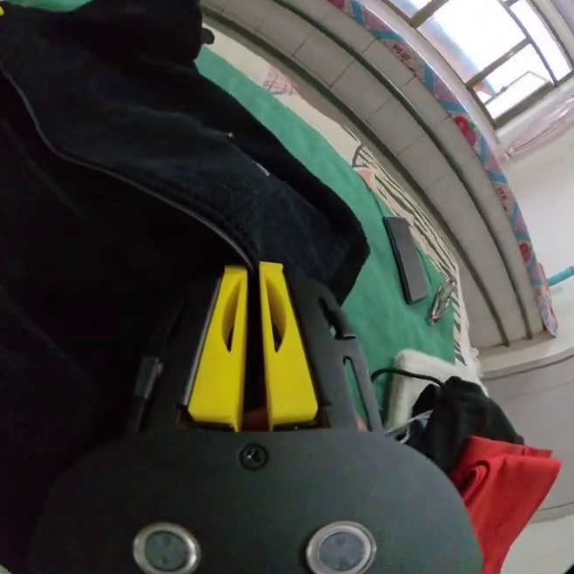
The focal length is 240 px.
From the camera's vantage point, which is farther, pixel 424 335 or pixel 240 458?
pixel 424 335

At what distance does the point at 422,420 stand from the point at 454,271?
0.663 m

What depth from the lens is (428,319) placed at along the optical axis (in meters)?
0.501

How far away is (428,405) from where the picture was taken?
0.298 metres

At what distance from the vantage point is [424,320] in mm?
488

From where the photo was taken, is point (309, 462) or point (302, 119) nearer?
point (309, 462)

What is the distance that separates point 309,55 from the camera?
823mm

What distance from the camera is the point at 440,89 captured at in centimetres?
73.4

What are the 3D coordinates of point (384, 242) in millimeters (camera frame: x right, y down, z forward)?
(201, -88, 477)

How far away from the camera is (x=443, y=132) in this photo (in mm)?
874

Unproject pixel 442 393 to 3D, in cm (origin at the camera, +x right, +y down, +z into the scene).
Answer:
(20.3, 13.8, 27.0)

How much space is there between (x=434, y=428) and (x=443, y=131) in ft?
3.975

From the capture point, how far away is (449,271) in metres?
0.713

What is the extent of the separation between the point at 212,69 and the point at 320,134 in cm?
27.3

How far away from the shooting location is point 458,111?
0.771m

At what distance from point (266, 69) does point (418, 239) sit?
645 mm

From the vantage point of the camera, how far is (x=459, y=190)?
1036 millimetres

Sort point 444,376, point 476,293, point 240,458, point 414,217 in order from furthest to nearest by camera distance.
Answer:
point 476,293
point 414,217
point 444,376
point 240,458

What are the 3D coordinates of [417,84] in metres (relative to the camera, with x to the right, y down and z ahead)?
(0.602, -0.863, 0.762)

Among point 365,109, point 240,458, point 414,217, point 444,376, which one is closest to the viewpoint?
point 240,458

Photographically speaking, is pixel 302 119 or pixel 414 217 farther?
pixel 414 217

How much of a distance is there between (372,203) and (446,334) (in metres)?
0.361

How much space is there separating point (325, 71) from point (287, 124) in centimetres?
82.6
